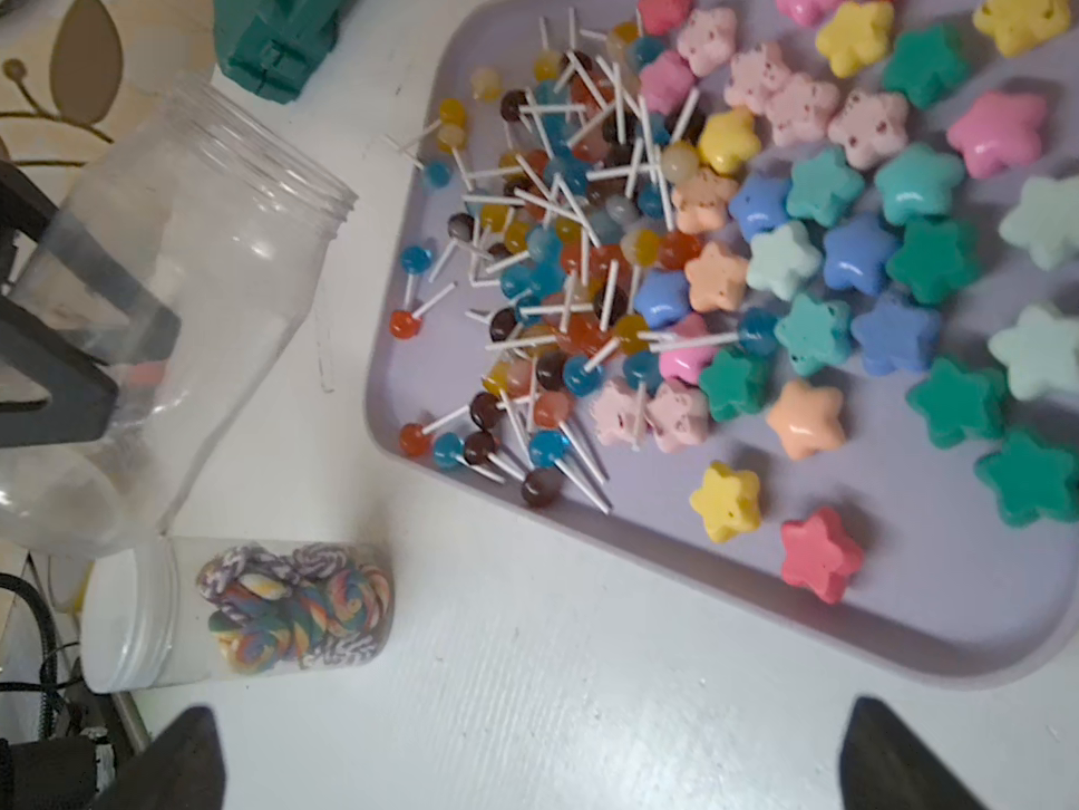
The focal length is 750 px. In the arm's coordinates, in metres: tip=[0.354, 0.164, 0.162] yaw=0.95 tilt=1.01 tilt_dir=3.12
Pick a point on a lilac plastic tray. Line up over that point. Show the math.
Lilac plastic tray: at (965, 601)
Going straight down, the gripper lands at: (885, 670)
Gap right in the picture ~ 0.019 m
Gap up in the picture ~ 0.016 m
Picture right, in the arm's axes = (cos(yaw), sin(yaw)) = (cos(0.95), sin(0.95)) = (0.582, 0.813)
Picture up, in the arm's axes = (-sin(yaw), cos(yaw)) = (-0.813, 0.582)
Move = gap right * picture right + gap up * picture up = 0.019 * (0.582, 0.813) + 0.016 * (-0.813, 0.582) = (-0.002, 0.025) m
New position = tip + move = (0.354, 0.164) + (-0.002, 0.025) = (0.352, 0.189) m
Distance to move = sqrt((-0.002)**2 + 0.025**2) = 0.025 m
Lined up to begin with (within 0.02 m)? 0.025 >= 0.02, so no
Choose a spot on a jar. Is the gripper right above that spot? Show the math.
Jar: at (215, 215)
Going straight down, the gripper lands at: (885, 670)
Gap right in the picture ~ -0.136 m
Gap up in the picture ~ 0.118 m
Picture right, in the arm's axes = (cos(yaw), sin(yaw)) = (cos(0.95), sin(0.95)) = (0.582, 0.813)
Picture up, in the arm's axes = (-sin(yaw), cos(yaw)) = (-0.813, 0.582)
Move = gap right * picture right + gap up * picture up = -0.136 * (0.582, 0.813) + 0.118 * (-0.813, 0.582) = (-0.175, -0.042) m
New position = tip + move = (0.354, 0.164) + (-0.175, -0.042) = (0.179, 0.122) m
Distance to move = sqrt((-0.175)**2 + (-0.042)**2) = 0.180 m
Lined up (within 0.02 m)? 0.180 >= 0.02, so no
